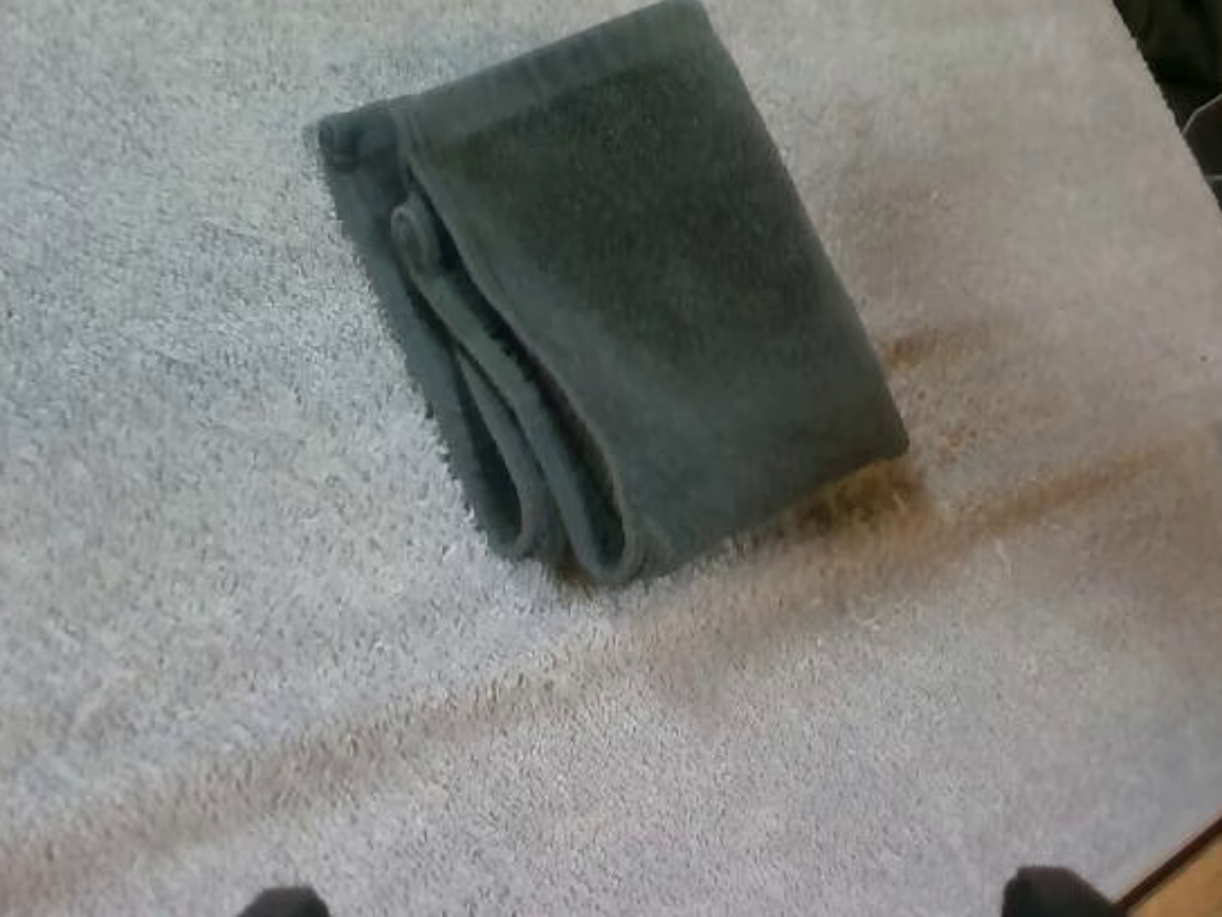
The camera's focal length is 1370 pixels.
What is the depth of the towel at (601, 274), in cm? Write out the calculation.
True size ≈ 13.0 cm
Edges: (506, 64), (722, 538)
Apparent size = √((722 − 506)² + (538 − 64)²) = 521 px
Depth = focal length × true size ÷ apparent size = 1370 × 13.0 ÷ 521 = 34.2 cm
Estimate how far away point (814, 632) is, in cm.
35.4
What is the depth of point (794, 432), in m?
0.355
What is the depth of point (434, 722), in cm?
29.1
